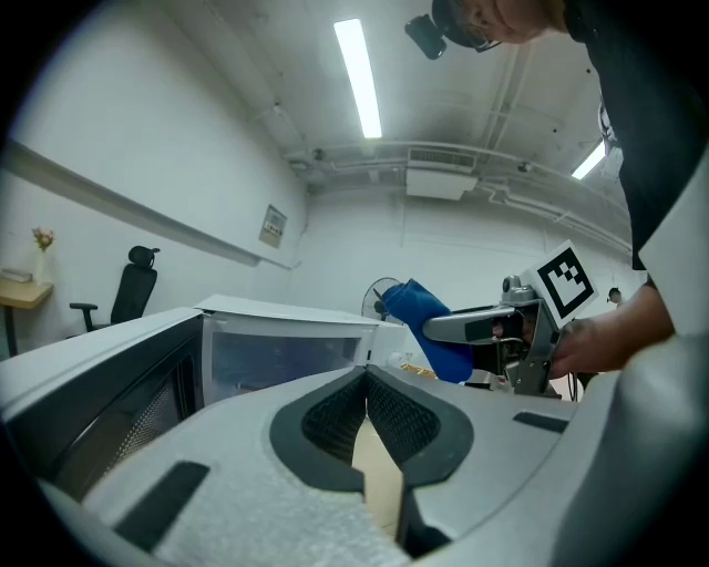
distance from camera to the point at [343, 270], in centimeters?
265.7
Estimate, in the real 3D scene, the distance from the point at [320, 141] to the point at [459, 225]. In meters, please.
2.508
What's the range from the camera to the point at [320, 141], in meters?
1.992
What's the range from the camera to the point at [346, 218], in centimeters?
281.7
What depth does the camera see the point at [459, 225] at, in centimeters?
242.0
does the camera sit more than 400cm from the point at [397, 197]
No.
